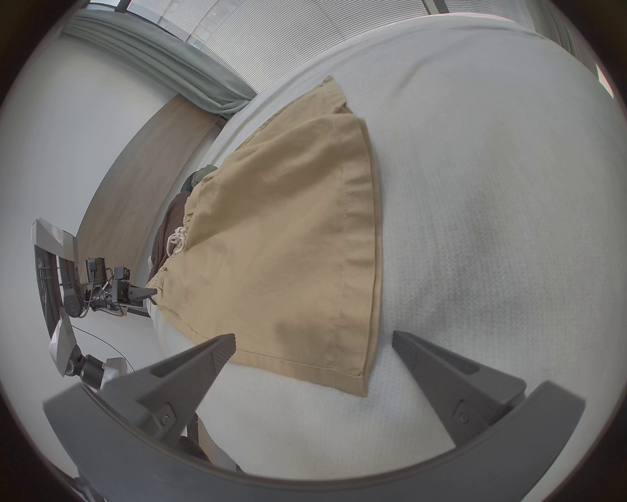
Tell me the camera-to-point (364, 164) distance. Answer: Roughly 115 mm.
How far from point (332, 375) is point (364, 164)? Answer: Roughly 140 mm.
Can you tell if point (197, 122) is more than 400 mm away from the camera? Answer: Yes.
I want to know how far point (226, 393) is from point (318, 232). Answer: Roughly 175 mm.
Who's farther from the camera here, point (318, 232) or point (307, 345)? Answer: Point (318, 232).
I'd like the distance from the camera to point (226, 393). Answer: Roughly 122 mm.
